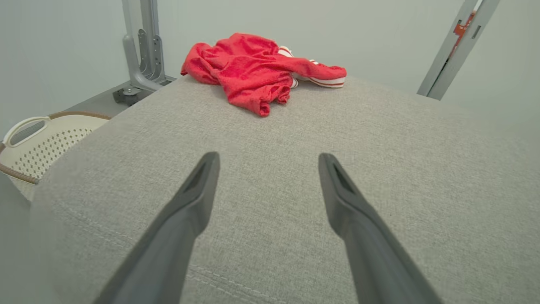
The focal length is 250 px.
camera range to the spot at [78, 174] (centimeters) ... 23.3
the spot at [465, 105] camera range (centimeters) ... 76.3
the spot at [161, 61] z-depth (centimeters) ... 99.9
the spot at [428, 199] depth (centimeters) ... 25.2
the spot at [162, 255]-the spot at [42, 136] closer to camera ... spot at [162, 255]
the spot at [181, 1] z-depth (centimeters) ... 84.5
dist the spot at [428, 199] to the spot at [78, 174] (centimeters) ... 35.1
